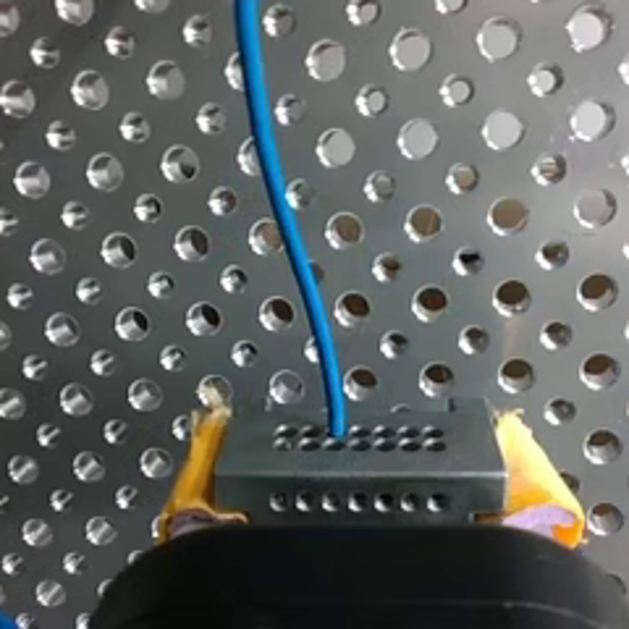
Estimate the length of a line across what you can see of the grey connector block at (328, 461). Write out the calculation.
Real size ≈ 4.3 cm
Opposite edges: (218, 461), (501, 461)
Size in pixels = 501 − 218 = 283 px
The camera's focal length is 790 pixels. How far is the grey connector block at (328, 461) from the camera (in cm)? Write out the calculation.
Distance = focal length × real size ÷ size in pixels = 790 × 4.3 ÷ 283 = 12.0 cm
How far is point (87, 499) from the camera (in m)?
0.23
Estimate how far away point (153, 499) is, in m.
0.22
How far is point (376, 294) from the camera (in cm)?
20.0
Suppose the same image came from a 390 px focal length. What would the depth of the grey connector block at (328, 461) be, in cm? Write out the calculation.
Distance = focal length × real size ÷ size in pixels = 390 × 4.3 ÷ 283 = 5.9 cm
